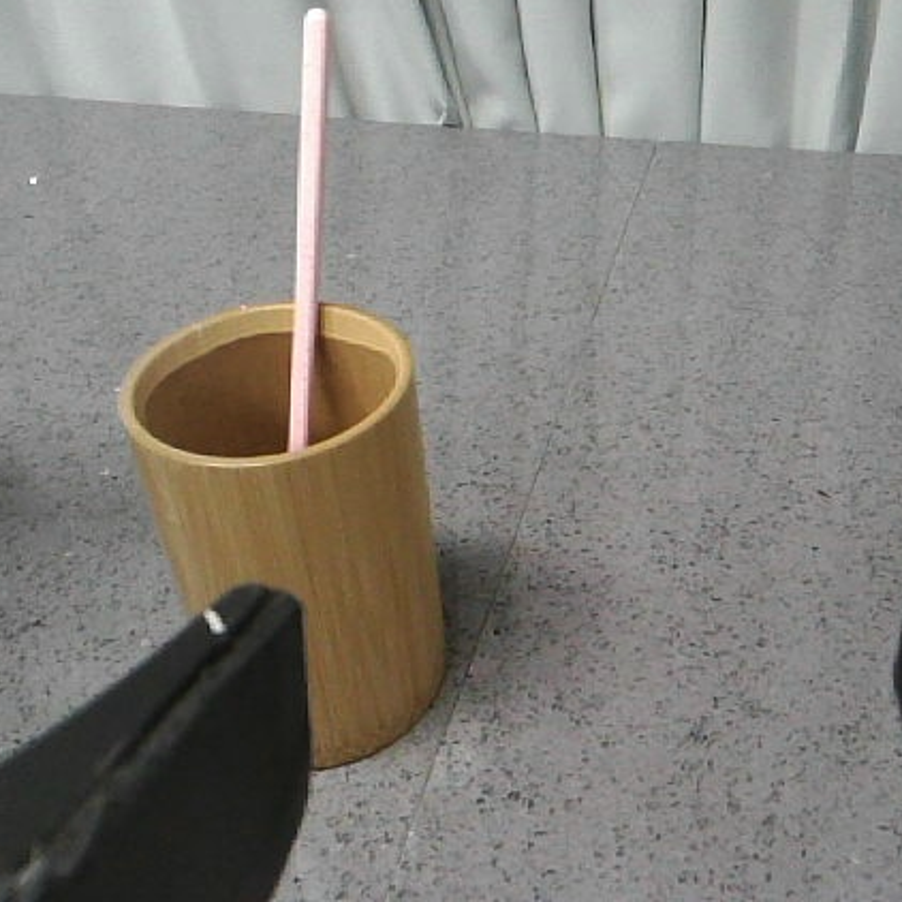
**Question:** Sideways move to line up with the bamboo holder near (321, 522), please. I need it in inches.
**Answer:** About 2.9 inches to the left.

